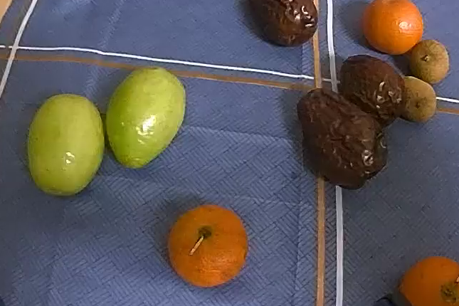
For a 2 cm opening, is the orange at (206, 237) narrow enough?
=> No
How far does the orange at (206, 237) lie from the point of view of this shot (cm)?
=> 18.4 cm or so.
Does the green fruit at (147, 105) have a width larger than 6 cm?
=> No
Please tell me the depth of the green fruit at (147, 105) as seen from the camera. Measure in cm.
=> It's about 20.7 cm away.
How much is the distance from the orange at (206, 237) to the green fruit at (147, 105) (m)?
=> Straight line: 0.069 m.
